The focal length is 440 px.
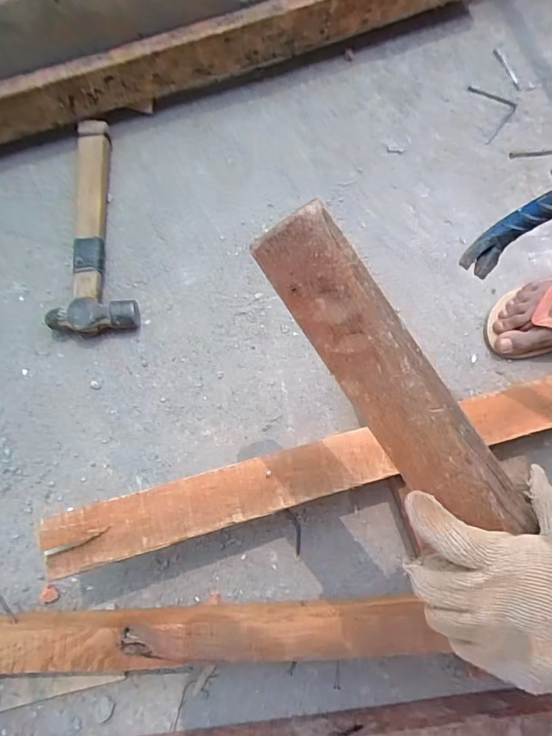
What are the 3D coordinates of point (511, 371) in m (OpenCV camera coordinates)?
(0.308, 0.005, 0.579)

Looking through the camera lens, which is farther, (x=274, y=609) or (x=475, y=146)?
(x=475, y=146)

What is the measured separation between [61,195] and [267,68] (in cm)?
34.8

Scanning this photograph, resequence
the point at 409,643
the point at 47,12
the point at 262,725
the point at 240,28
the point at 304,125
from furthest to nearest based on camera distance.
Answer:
the point at 304,125, the point at 240,28, the point at 47,12, the point at 262,725, the point at 409,643

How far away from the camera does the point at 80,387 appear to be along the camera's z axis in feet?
1.813

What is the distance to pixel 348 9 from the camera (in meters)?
0.607

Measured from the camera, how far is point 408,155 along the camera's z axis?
642 mm

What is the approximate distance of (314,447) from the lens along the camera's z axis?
0.465 m

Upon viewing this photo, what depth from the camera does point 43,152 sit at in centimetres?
60.7

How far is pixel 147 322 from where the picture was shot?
57.4 centimetres

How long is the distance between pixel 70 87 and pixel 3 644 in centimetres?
63.3

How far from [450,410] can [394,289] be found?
35.4 centimetres

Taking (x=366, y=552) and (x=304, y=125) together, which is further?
(x=304, y=125)

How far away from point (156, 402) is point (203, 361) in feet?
0.256

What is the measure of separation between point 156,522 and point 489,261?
38.9 centimetres

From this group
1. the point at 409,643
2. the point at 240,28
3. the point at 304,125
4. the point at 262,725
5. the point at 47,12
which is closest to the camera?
the point at 409,643

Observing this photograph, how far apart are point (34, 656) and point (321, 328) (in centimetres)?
42.1

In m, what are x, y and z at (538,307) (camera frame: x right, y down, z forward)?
(0.330, -0.076, 0.558)

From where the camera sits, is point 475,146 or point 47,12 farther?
point 475,146

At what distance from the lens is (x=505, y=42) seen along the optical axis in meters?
0.685

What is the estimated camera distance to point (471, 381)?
57.0cm

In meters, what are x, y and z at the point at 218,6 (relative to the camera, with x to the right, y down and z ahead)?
(-0.074, -0.464, 0.569)

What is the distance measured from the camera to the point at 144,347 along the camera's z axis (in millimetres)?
568
